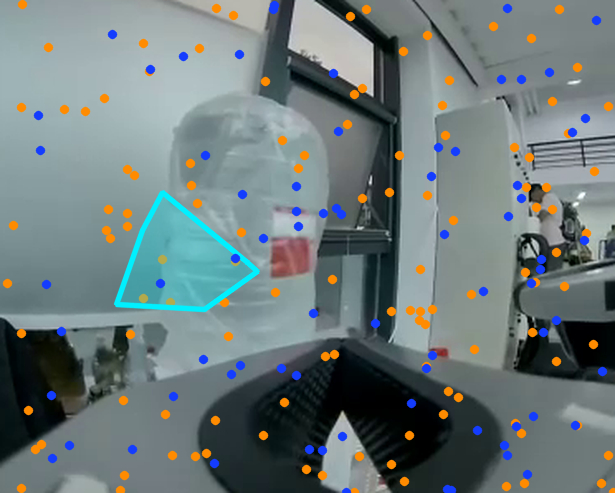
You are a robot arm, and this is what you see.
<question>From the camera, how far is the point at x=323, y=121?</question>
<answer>Looks like 120.3 centimeters.</answer>
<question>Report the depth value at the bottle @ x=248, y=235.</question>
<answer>Maybe 32.0 centimeters.</answer>
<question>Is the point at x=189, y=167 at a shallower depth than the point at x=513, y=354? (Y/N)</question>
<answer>Y.</answer>
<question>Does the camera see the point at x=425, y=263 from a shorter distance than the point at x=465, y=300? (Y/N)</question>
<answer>N.</answer>
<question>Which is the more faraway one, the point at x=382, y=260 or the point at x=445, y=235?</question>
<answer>That's the point at x=382, y=260.</answer>
